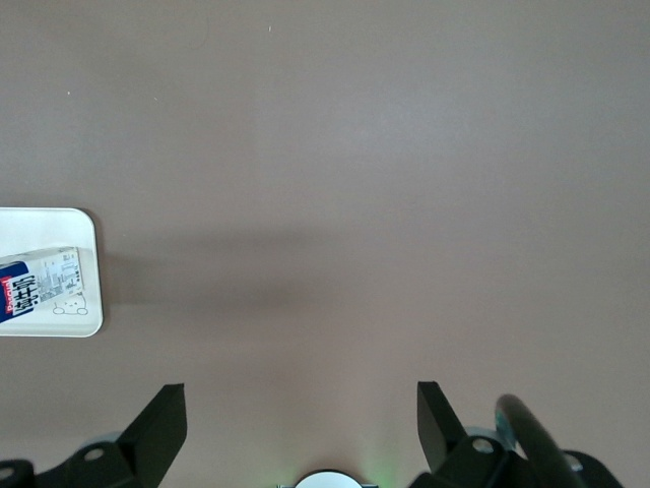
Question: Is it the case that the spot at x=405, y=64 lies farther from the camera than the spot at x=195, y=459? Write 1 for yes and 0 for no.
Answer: 0

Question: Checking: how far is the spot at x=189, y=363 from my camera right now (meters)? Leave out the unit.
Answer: 0.683

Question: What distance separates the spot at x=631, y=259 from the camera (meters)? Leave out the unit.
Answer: 0.635

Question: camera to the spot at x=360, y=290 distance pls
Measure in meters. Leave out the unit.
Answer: 0.653

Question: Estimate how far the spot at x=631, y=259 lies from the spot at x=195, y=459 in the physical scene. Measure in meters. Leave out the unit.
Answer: 0.832

